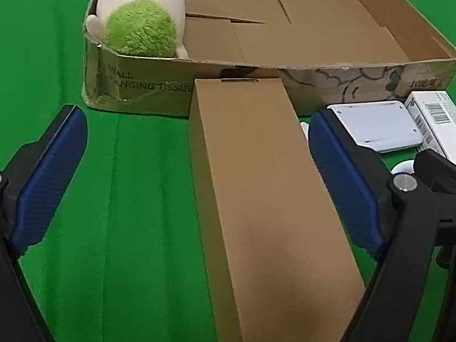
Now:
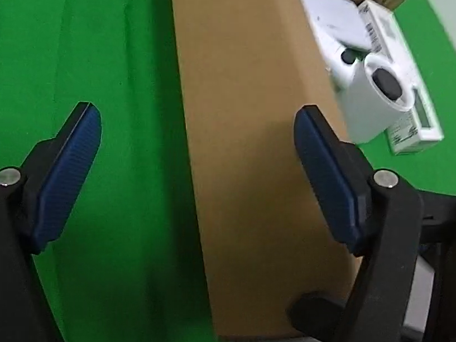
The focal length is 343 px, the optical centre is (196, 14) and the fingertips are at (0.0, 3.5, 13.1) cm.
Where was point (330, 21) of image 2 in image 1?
[368, 136]
